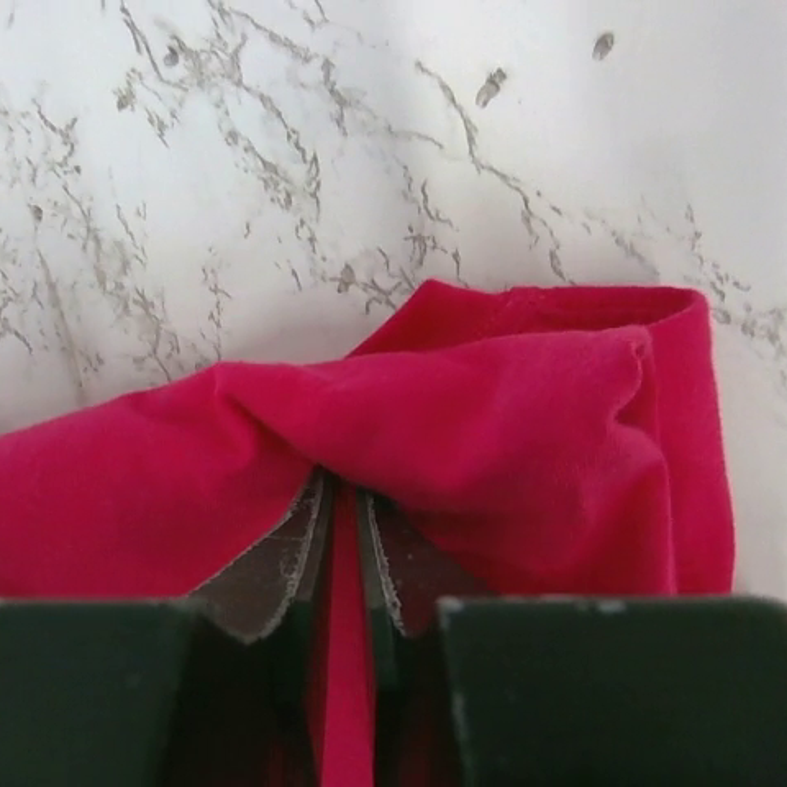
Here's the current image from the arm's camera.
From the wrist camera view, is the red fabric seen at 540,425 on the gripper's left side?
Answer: no
